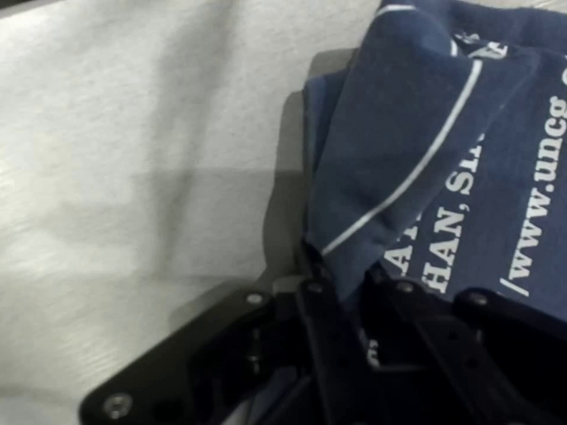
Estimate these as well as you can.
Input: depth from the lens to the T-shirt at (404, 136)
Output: About 15.0cm.
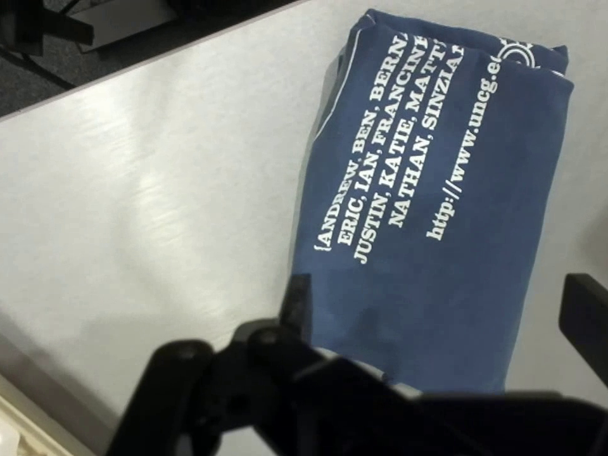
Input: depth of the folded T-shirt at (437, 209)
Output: About 31.2cm.
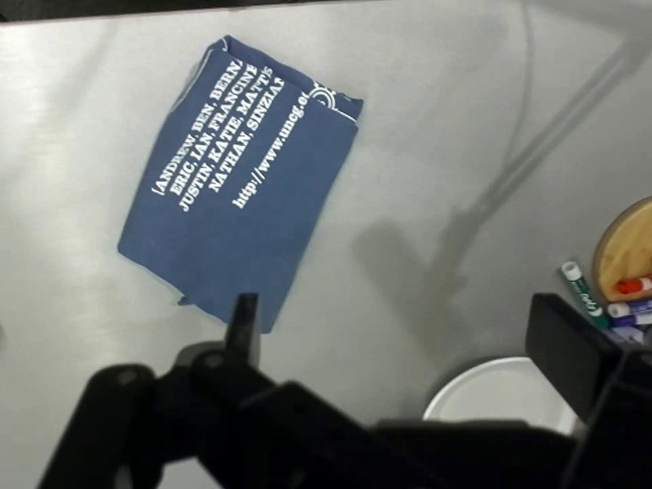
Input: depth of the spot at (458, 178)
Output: About 57.4cm.
